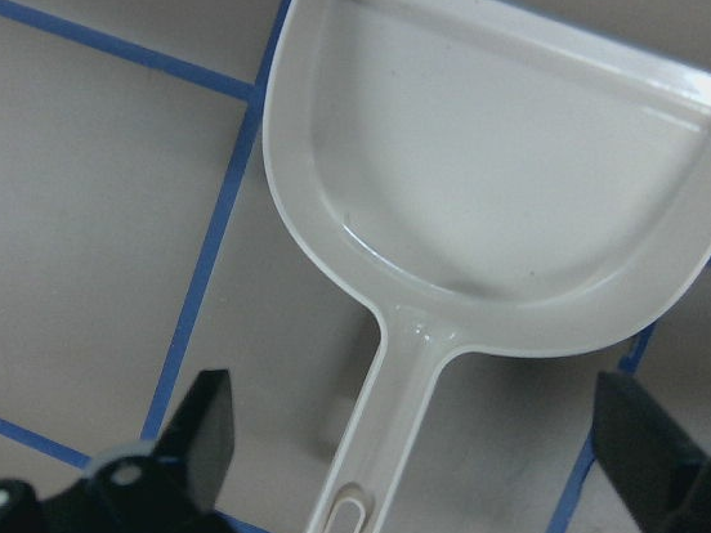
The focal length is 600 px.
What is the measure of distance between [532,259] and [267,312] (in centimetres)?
15.1

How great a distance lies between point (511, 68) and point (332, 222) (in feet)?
0.401

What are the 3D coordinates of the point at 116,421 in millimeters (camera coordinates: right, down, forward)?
(-142, 92, 359)

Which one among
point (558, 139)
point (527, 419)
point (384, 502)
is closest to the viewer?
point (384, 502)

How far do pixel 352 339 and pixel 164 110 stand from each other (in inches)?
6.75

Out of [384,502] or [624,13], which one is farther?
[624,13]

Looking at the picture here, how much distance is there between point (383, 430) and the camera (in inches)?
11.15

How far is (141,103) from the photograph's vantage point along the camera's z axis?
0.347m

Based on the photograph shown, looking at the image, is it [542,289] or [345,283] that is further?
[542,289]

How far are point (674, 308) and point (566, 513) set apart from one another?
0.126 m

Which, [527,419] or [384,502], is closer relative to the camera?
[384,502]

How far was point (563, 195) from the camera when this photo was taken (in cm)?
30.8

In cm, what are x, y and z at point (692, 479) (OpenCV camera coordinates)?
(6.1, 3.9, 10.8)

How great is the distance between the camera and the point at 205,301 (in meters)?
0.349

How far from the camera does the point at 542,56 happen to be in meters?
0.300

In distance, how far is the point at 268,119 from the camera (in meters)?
0.297

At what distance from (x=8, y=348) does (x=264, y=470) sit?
0.564ft

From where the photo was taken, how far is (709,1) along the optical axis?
312mm

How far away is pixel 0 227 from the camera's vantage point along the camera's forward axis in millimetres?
360

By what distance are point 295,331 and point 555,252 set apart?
5.91 inches

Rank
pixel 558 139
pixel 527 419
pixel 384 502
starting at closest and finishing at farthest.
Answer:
pixel 384 502 → pixel 558 139 → pixel 527 419

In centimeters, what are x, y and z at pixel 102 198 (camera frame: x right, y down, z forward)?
(-14.9, -4.0, 35.3)

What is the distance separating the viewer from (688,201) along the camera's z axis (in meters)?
0.297
